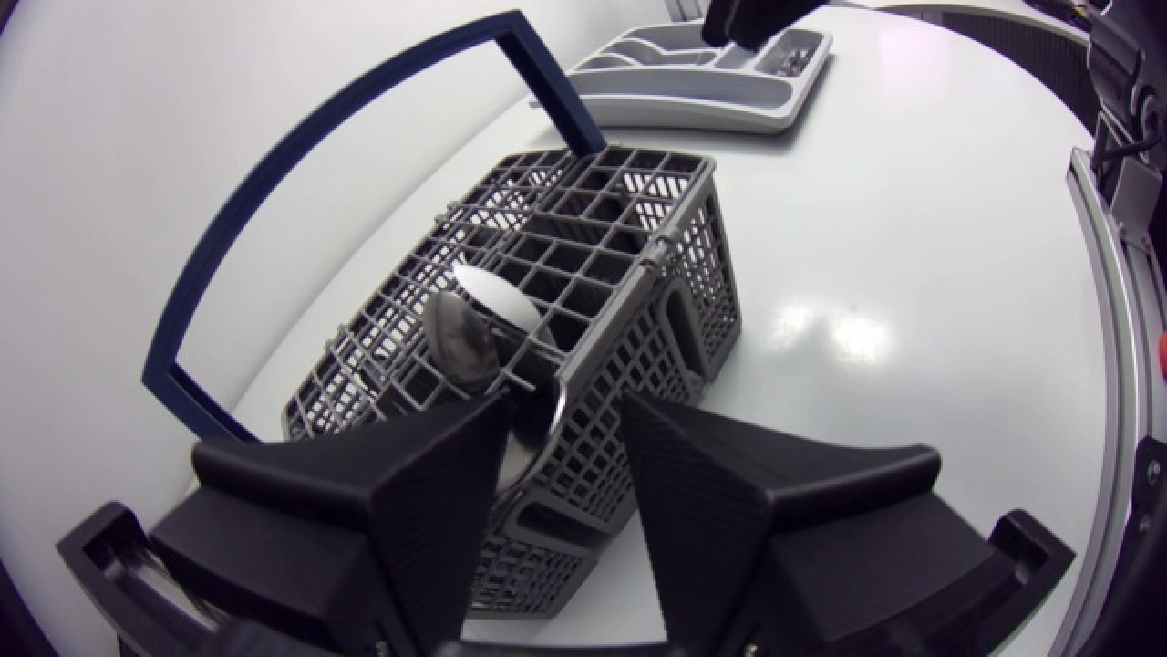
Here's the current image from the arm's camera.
Prompt: How long is it, the spoon @ (464,353)?
[1] 0.7 inches
[2] 1.3 inches
Response: [2] 1.3 inches

Prompt: Give the 3D distance separating the spoon @ (464,353) and the basket @ (593,227).
[1] 0.6 inches
[2] 1.4 inches
[3] 3.0 inches
Response: [3] 3.0 inches

Prompt: Work out which of the basket @ (593,227) and the spoon @ (464,353) is closer to the camera.
[1] the basket
[2] the spoon
Response: [2] the spoon

